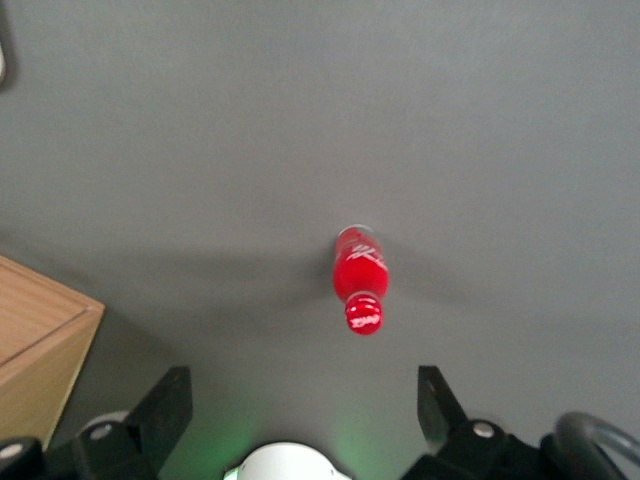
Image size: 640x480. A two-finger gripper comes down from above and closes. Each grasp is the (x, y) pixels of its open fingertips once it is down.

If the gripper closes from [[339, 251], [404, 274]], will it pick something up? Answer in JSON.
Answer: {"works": false, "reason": "misses"}

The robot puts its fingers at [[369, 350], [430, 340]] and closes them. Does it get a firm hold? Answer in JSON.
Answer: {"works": false, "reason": "misses"}

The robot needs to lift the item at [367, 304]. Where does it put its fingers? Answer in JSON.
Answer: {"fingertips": [[331, 308], [394, 298]]}

